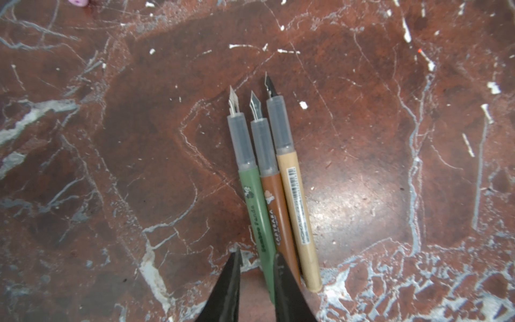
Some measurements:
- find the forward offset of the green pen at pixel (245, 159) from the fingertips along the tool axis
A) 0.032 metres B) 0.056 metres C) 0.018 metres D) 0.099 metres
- A) 0.032 metres
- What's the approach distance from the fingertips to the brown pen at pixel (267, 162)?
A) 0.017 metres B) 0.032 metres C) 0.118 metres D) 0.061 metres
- B) 0.032 metres
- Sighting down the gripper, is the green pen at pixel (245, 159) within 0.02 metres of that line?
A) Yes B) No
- B) No
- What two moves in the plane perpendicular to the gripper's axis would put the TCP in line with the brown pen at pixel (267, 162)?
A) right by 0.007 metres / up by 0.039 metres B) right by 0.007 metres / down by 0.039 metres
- A) right by 0.007 metres / up by 0.039 metres
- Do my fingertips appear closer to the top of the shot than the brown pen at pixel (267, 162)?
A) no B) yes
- A) no
